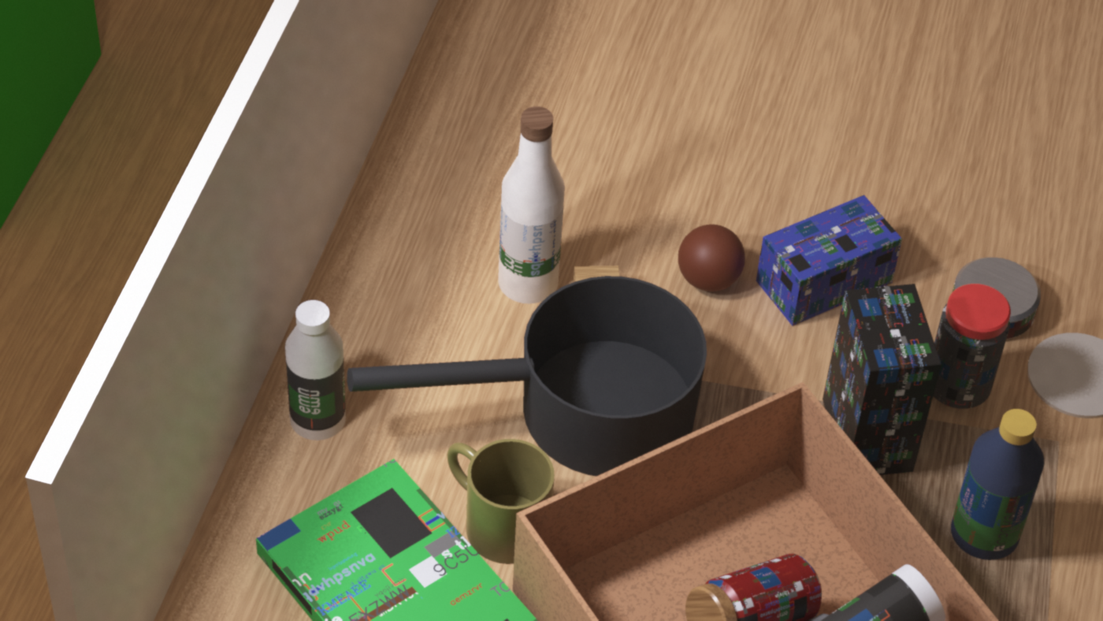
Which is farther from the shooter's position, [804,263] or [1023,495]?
[804,263]

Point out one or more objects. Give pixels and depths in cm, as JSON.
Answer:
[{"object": "bottle", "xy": [998, 488], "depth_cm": 217.0}]

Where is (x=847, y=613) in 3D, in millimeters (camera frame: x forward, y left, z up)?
(2047, -247, -252)

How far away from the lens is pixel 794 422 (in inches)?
88.93

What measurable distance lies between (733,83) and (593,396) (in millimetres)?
462

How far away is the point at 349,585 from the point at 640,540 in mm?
272

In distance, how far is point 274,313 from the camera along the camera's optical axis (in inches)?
91.76

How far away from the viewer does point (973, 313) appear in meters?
2.285

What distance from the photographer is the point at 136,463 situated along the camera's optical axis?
2011 millimetres

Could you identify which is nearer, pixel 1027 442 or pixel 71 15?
pixel 1027 442

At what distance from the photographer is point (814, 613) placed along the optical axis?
83.90 inches

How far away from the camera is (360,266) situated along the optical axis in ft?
8.034

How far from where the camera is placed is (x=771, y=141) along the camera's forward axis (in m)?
2.585

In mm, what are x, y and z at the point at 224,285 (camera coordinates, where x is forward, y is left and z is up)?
(2139, 285, 22)

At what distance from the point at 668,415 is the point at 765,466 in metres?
0.115

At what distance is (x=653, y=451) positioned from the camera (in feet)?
7.107

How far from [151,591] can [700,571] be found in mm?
492
